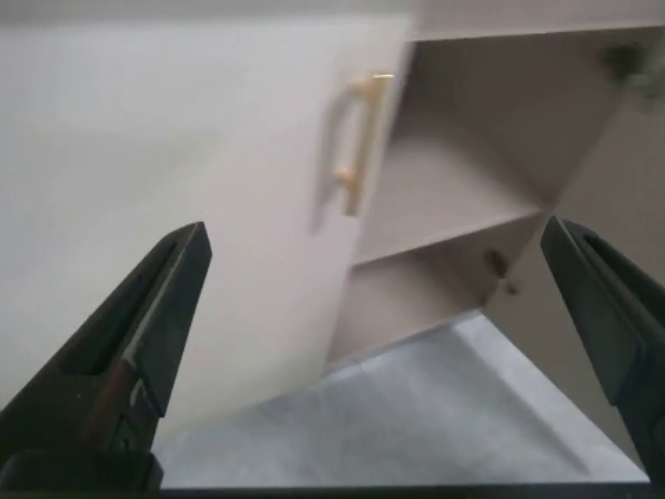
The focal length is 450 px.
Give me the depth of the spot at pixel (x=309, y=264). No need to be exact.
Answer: About 51cm.
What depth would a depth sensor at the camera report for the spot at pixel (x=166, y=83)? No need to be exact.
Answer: About 28cm.
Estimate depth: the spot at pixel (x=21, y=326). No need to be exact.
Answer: About 38cm.
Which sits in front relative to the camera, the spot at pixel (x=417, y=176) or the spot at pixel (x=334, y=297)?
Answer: The spot at pixel (x=334, y=297).
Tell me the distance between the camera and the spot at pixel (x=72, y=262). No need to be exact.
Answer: About 35cm.
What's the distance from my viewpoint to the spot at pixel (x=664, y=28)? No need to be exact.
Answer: About 49cm.
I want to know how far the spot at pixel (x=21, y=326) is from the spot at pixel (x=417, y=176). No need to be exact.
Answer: About 55cm.
